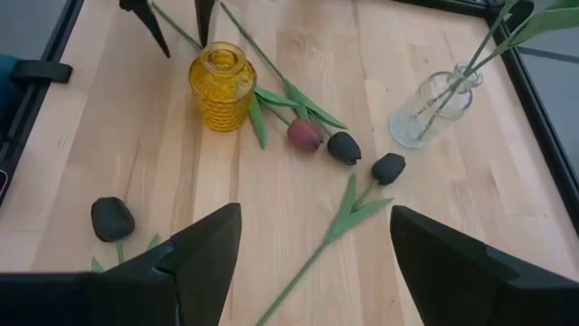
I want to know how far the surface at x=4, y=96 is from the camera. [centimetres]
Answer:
The surface at x=4, y=96 sits about 34.0 cm away.
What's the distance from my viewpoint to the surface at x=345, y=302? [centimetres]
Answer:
Depth: 31.4 cm.
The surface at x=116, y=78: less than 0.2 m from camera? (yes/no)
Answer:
no
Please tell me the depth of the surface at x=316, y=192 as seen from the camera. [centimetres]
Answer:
Around 36.1 cm.
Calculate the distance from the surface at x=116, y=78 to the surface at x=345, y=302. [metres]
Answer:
That's roughly 0.384 m.
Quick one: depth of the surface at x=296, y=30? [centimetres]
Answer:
Estimated at 47.1 cm.
